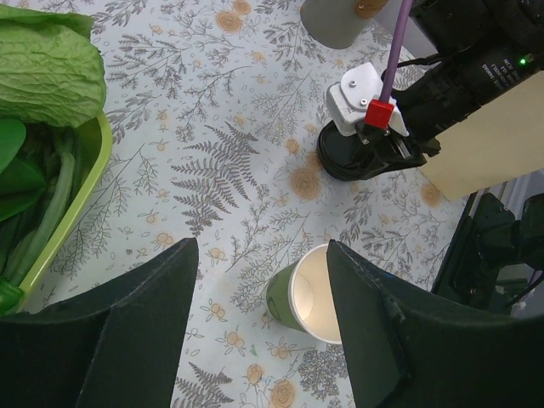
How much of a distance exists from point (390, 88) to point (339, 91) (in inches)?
1.79

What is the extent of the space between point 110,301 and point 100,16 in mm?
461

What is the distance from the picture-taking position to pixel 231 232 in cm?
39.2

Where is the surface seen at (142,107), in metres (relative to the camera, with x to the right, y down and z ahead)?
(-0.148, -0.120, 0.400)

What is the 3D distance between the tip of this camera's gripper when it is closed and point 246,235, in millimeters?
250

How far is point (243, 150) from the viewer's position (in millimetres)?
430

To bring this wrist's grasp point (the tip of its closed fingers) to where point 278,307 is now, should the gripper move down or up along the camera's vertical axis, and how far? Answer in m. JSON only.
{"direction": "down", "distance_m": 0.081}

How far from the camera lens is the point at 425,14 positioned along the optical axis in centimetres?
26.1

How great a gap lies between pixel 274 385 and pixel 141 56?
42.3 centimetres

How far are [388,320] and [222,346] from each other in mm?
309

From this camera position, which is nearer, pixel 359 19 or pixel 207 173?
pixel 207 173

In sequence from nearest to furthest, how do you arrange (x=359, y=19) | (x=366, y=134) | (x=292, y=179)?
(x=366, y=134)
(x=292, y=179)
(x=359, y=19)

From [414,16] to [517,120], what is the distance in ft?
0.736

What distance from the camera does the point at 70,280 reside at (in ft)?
1.055

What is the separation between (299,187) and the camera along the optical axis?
1.453ft

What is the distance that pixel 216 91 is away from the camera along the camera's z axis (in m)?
0.442

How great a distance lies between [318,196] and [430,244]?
0.193m

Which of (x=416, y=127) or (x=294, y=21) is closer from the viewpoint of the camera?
(x=416, y=127)

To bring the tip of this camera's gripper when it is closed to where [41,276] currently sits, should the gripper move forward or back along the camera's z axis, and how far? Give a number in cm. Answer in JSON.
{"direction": "forward", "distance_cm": 10.0}

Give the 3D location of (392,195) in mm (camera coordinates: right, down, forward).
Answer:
(189, -17, 495)

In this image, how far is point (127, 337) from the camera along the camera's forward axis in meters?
0.077

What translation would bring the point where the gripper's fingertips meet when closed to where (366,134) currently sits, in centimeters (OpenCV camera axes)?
(8.5, -7.8, 12.7)

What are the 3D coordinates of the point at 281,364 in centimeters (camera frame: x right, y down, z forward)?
(1.8, 17.4, 36.8)

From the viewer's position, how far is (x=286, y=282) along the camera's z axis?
0.979ft

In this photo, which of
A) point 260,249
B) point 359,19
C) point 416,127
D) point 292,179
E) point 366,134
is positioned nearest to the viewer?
point 366,134

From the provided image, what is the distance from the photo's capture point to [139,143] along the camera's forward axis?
38.6 centimetres

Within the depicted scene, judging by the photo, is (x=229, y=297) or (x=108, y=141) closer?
(x=108, y=141)
